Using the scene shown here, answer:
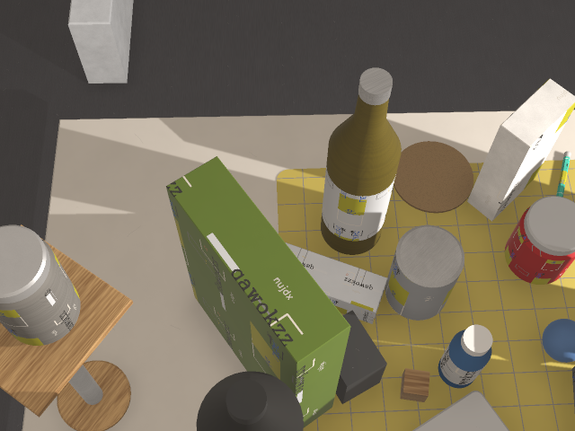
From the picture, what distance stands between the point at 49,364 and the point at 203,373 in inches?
11.56

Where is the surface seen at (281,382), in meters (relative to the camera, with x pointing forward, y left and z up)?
(0.676, 0.005, -0.140)

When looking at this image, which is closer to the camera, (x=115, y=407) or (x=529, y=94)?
(x=115, y=407)

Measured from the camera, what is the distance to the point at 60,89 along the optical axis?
222.5 cm

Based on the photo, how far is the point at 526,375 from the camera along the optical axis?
0.922m

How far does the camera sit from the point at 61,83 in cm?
223.3

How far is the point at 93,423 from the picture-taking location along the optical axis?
2.910 feet

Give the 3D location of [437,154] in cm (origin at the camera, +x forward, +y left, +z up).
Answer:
(105.0, -19.5, 7.9)

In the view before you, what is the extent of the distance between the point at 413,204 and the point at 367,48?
4.469 ft

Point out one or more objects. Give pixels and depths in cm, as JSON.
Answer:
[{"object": "pencil", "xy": [563, 173], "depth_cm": 103.4}, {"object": "box", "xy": [521, 148], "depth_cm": 86.8}]

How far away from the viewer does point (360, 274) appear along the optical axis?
3.064ft

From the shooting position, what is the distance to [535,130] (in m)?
0.865

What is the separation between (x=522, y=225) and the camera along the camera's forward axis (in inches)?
36.25

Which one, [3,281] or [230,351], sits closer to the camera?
[3,281]

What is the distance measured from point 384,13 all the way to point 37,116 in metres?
1.023

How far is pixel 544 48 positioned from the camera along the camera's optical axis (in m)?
2.300

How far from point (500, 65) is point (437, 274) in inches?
61.34

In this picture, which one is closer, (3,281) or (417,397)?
(3,281)
